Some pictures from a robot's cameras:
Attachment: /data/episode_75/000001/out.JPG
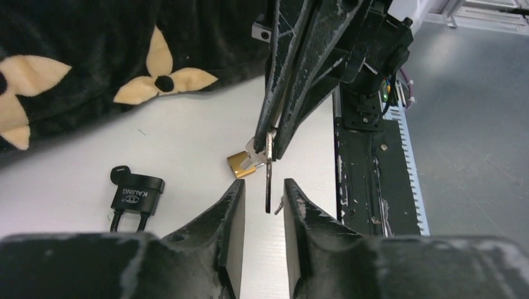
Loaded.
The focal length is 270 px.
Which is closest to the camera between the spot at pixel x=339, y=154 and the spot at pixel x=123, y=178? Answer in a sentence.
The spot at pixel x=123, y=178 is the nearer one.

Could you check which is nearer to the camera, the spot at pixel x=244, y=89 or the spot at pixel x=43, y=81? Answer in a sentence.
I'd say the spot at pixel x=43, y=81.

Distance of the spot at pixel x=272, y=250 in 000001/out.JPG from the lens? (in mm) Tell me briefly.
About 352 mm from the camera.

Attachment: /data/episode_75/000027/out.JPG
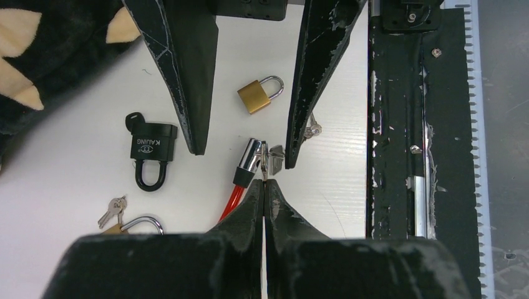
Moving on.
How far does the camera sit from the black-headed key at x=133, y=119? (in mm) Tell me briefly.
Around 372 mm.

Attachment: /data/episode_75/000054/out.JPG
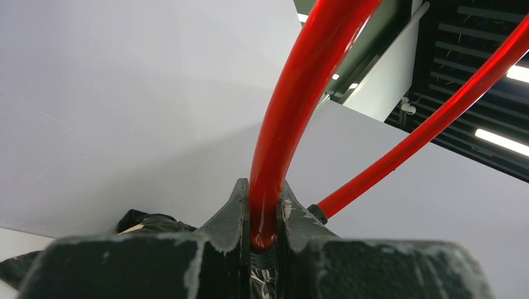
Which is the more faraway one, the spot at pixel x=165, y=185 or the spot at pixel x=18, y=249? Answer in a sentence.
That's the spot at pixel x=165, y=185.

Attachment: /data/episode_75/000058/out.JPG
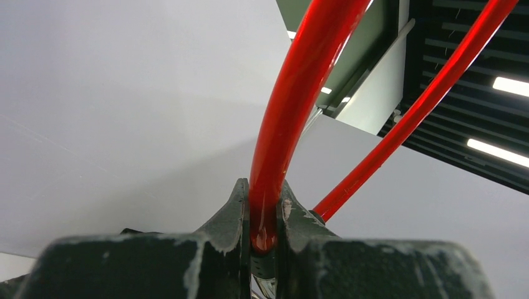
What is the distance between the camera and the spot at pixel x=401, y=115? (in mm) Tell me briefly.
2577 mm.

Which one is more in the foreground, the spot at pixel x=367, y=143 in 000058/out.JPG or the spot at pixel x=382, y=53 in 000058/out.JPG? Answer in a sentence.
Pretty sure it's the spot at pixel x=367, y=143 in 000058/out.JPG.

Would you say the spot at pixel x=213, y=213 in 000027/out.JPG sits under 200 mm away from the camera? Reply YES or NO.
NO.

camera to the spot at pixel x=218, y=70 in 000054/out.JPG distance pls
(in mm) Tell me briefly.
Somewhere near 790 mm.

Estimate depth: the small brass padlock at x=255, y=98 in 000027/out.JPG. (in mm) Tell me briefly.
Looks like 350 mm.

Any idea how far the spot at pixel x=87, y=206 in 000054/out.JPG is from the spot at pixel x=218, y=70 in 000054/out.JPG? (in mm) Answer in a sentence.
That's roughly 508 mm.

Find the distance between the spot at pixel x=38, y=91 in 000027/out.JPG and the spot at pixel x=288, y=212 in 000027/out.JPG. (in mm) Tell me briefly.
~404 mm

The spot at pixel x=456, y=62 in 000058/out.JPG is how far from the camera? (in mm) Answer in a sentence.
The spot at pixel x=456, y=62 in 000058/out.JPG sits about 153 mm away.

